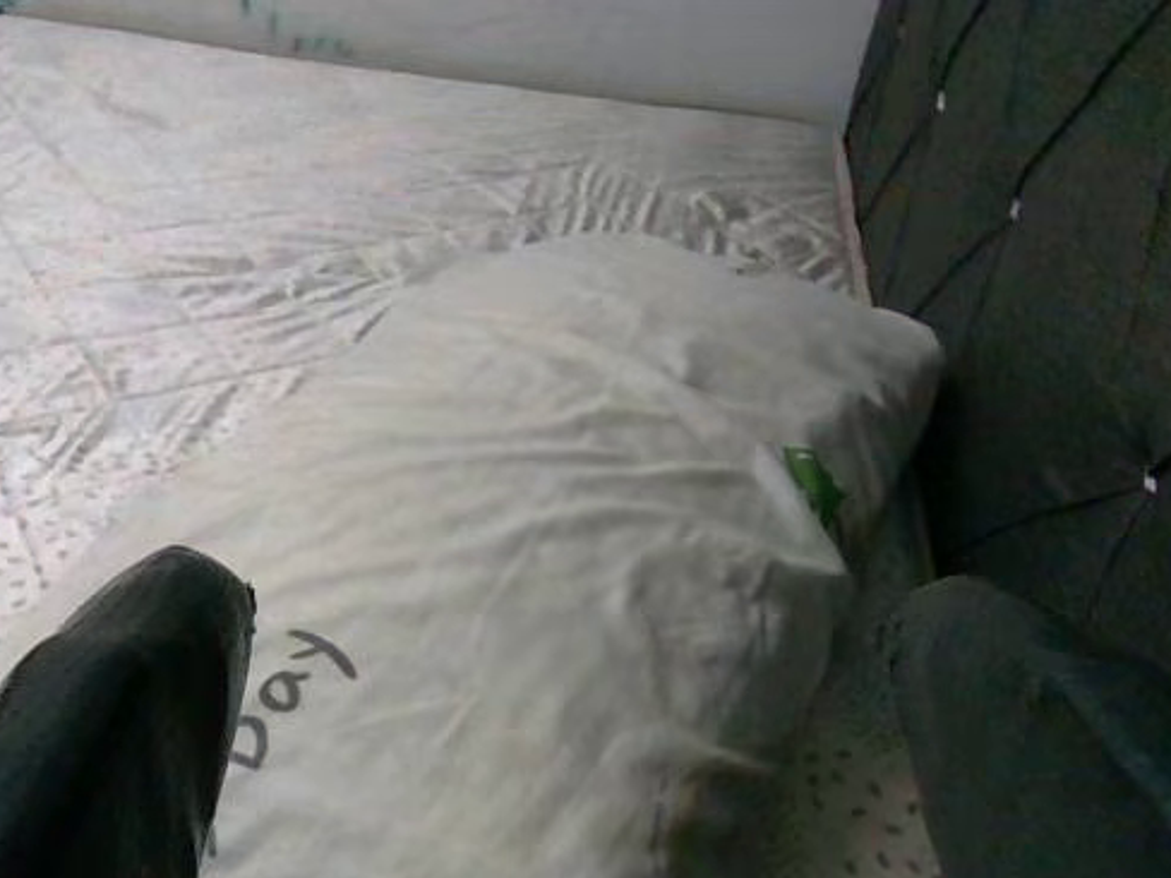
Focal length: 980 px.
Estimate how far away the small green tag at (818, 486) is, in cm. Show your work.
Physical size ~ 3.9 cm
Edges: (792, 446), (836, 512)
Size in the image = sqrt((836 - 792)**2 + (512 - 446)**2) = 79 px
Distance = focal length * physical size / size in the image = 980 * 3.9 / 79 = 48.4 cm
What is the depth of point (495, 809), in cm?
33.3
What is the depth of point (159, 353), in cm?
77.5
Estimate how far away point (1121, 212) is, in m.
0.471
